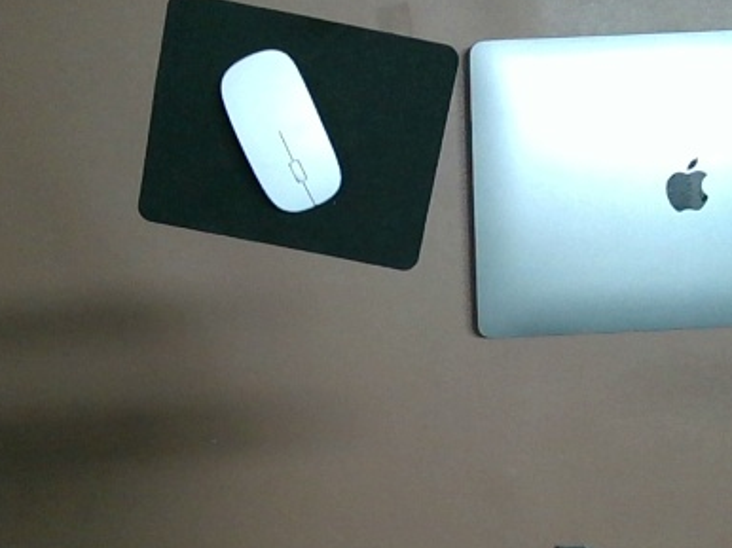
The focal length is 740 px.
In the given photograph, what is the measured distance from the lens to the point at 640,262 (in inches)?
20.79

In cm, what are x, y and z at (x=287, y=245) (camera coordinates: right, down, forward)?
(-5.7, -2.0, 53.8)

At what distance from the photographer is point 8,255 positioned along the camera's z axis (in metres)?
0.544

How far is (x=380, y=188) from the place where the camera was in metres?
0.530

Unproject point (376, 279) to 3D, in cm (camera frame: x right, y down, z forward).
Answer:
(0.8, 0.4, 54.0)

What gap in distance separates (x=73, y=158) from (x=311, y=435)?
26.7 cm

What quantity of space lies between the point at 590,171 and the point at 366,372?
8.60 inches

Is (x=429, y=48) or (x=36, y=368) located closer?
(x=429, y=48)

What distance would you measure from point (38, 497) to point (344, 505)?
23.7 centimetres

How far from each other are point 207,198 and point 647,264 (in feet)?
1.056

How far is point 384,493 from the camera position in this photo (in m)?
0.565

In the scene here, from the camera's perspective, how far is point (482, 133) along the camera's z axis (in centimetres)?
51.6

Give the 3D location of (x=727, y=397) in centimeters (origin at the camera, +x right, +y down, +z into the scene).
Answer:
(27.5, 9.4, 54.8)

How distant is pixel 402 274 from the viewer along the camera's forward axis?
1.770ft

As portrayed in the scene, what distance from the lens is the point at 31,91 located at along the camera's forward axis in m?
0.526

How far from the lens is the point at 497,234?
1.730 feet

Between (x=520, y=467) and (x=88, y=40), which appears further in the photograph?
(x=520, y=467)

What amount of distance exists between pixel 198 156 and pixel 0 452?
0.275 metres

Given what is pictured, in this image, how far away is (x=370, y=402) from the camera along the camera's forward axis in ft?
1.818

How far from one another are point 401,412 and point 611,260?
192 millimetres
